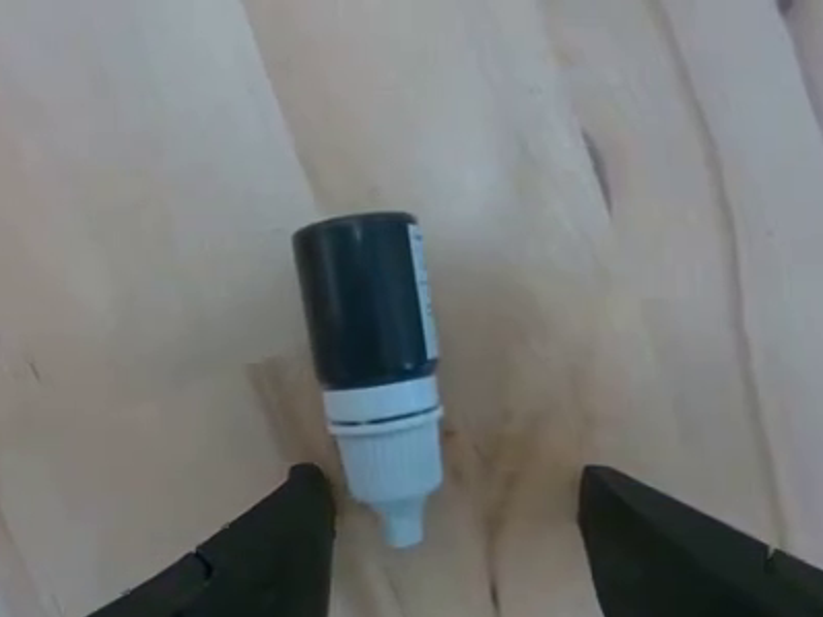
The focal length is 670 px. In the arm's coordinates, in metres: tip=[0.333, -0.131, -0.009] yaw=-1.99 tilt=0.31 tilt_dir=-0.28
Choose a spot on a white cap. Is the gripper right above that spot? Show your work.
White cap: pixel (392, 457)
Spot straight below the gripper: (460, 487)
Offset right in the picture ~ -0.011 m
Offset up in the picture ~ 0.008 m
Picture right, in the arm's axes = (cos(yaw), sin(yaw)) = (cos(-1.99), sin(-1.99)) = (-0.407, -0.913)
Picture up, in the arm's axes = (-sin(yaw), cos(yaw)) = (0.913, -0.407)
Move = offset right * picture right + offset up * picture up = -0.011 * (-0.407, -0.913) + 0.008 * (0.913, -0.407) = (0.012, 0.007) m
New position = tip + move = (0.333, -0.131) + (0.012, 0.007) = (0.345, -0.124) m
Length of the move = sqrt(0.012**2 + 0.007**2) = 0.014 m
Lined up (within 0.02 m)? 0.014 < 0.02, so yes
